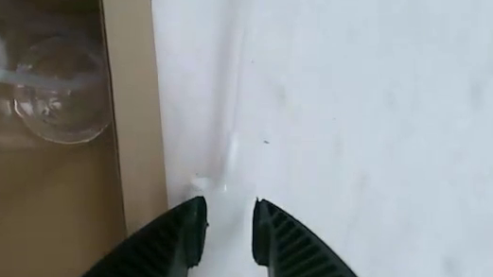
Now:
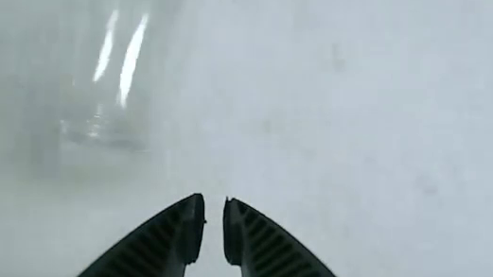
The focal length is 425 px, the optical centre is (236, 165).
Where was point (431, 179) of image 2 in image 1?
out of view
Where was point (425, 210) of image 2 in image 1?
out of view
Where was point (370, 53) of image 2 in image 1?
out of view
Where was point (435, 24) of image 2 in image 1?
out of view
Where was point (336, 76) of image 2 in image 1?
out of view
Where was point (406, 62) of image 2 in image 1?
out of view
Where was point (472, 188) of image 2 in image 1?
out of view
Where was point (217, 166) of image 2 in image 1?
out of view
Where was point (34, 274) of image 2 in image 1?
out of view
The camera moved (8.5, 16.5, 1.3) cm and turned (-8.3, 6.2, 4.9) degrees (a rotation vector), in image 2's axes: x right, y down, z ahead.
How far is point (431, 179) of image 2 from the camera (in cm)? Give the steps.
Match in image 1: out of view, so can't triangulate
Depth by eye ≈ 20.3 cm
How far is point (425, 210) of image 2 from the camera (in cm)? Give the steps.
Match in image 1: out of view, so can't triangulate
Depth by eye ≈ 20.6 cm
